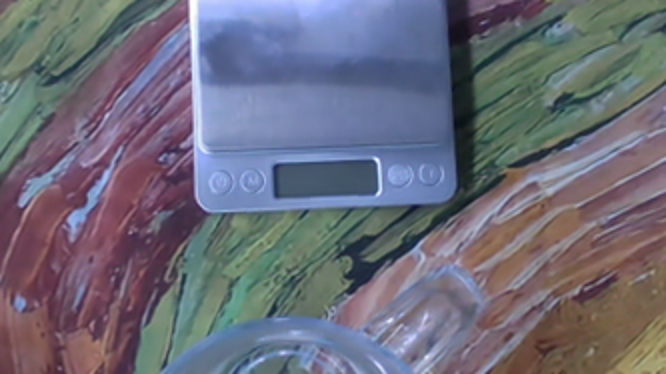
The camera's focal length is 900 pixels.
So how far is the flat grey scale near (321, 51) from the point at (13, 249), in centimetres? -> About 14.9 centimetres.
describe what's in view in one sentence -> A silver digital scale sits on a colorful, paint-streaked patterned surface, with part of a clear glass or plastic vessel with a handle at the bottom edge.
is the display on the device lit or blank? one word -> Blank
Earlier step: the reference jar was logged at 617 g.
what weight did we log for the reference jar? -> 617 g
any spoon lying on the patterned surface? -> No, no spoon in view
Estimate, in the real 3D scene, the distance from the point at (519, 263) to the point at (251, 3). (in centimetres) -> About 15.2 centimetres.
Find the distance between the flat grey scale near (321, 51) and the camera. (in centimetres) -> About 36.6 centimetres.
